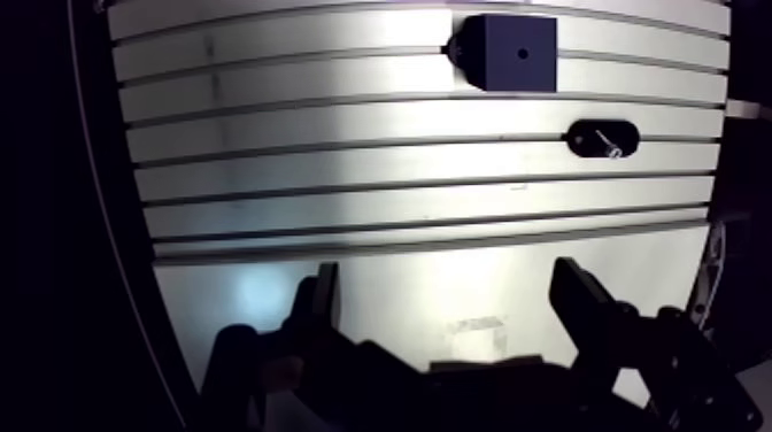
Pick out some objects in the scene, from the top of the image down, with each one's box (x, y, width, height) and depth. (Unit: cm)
- black oval plastic part: [565, 119, 75, 40], 46.5 cm
- metal screw: [595, 130, 28, 29], 44.3 cm

